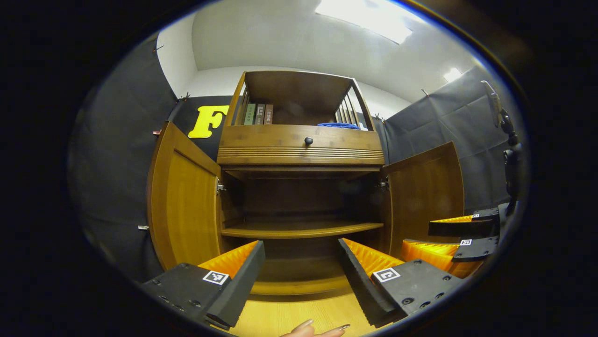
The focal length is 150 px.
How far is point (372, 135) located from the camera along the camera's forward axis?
50.3 cm

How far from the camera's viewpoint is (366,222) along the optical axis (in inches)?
19.72

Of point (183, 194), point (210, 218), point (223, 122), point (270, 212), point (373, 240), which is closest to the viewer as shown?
point (183, 194)

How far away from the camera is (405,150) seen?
1.042m

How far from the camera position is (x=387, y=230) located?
40.4 cm

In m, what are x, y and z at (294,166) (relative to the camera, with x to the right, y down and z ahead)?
(-0.010, -0.015, 0.447)

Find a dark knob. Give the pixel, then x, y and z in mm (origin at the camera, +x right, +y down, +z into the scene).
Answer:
[308, 140], at (33, -104, 447)

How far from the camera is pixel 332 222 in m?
0.598

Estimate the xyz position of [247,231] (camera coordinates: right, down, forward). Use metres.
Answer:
(-0.165, 0.224, 0.431)

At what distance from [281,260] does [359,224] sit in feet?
1.761

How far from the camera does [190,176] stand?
242 mm

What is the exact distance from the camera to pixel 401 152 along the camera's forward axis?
3.553 ft

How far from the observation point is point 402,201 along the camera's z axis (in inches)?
14.89

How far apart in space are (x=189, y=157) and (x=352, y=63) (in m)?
2.597

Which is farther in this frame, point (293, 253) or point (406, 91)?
point (406, 91)

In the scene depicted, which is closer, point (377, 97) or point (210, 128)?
point (210, 128)

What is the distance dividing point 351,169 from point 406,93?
3.117m

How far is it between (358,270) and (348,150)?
0.439m
